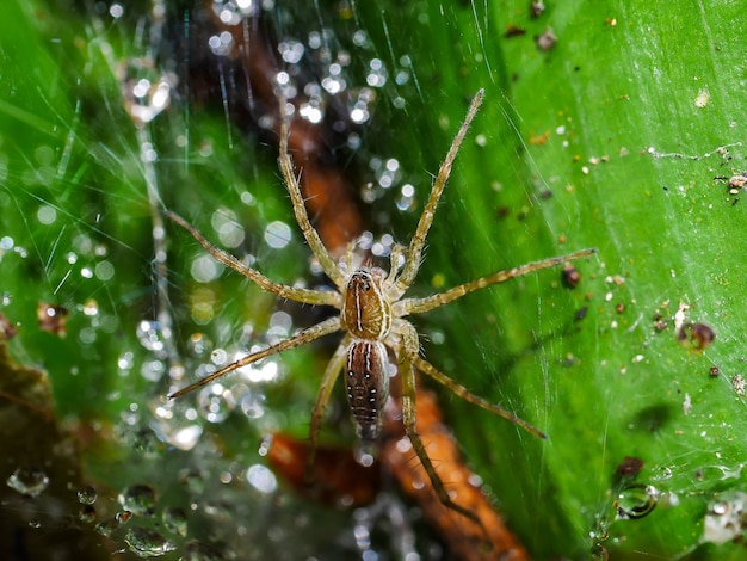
What's the grasp width for the spider at (371,319)? A rough figure will do. Write numbers in words. Three centimetres
How far away from the viewer does the spider at (371,319) sit? A rough figure will do. Write numbers in words. Five centimetres
